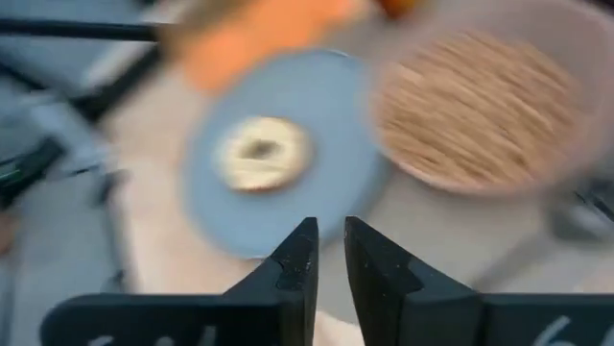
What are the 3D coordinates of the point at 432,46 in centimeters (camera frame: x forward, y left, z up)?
(27.4, -11.2, 11.4)

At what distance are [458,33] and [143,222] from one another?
0.414m

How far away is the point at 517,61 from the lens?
245mm

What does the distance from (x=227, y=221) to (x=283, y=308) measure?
0.320 metres

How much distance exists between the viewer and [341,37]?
0.379 m

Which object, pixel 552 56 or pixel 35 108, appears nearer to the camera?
pixel 552 56

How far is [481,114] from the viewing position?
24.1 centimetres

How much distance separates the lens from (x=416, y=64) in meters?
0.274

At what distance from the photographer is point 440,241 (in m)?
0.255

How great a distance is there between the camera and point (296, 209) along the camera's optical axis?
0.314 metres

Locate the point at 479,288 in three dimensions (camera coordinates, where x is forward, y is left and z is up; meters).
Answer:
(0.234, -0.131, -0.085)

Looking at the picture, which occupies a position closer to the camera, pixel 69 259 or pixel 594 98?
pixel 594 98

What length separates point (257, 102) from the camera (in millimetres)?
392

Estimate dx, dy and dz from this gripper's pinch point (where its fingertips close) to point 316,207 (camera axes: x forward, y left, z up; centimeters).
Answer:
(19.8, 0.1, -1.2)

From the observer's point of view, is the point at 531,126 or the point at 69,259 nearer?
the point at 531,126

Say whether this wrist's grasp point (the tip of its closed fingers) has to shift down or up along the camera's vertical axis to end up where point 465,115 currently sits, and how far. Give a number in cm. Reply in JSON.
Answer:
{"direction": "up", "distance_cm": 6.5}

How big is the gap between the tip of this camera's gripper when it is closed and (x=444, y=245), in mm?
181

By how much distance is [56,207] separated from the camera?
501 mm

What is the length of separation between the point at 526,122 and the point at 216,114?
1.113ft

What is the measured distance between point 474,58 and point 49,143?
2.040 feet

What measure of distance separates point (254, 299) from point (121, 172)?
20.05 inches

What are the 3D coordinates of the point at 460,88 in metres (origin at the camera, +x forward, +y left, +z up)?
(0.252, -0.125, 0.071)

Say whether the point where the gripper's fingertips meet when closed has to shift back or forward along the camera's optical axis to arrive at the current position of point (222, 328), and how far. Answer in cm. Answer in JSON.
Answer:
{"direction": "back", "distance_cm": 7.3}

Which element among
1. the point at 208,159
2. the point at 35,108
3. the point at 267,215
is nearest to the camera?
the point at 267,215

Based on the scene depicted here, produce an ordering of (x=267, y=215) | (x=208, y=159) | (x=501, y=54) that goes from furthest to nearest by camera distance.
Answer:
(x=208, y=159)
(x=267, y=215)
(x=501, y=54)

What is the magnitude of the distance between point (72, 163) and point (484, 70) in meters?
0.604

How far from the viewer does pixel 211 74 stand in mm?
417
